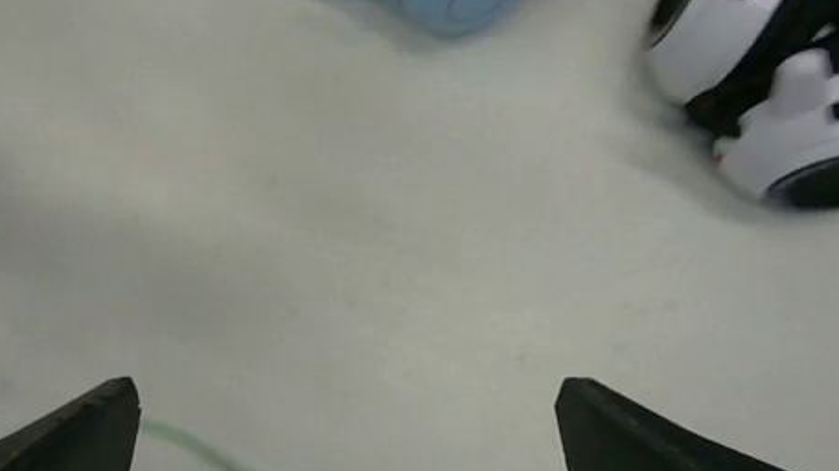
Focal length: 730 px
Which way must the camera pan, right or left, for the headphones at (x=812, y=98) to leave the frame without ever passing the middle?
left

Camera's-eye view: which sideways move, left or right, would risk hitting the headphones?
right

